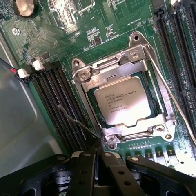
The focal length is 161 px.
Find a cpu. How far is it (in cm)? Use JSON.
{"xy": [128, 101], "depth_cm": 14.3}
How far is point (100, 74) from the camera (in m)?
0.143
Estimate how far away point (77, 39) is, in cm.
14.6
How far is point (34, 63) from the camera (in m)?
0.147
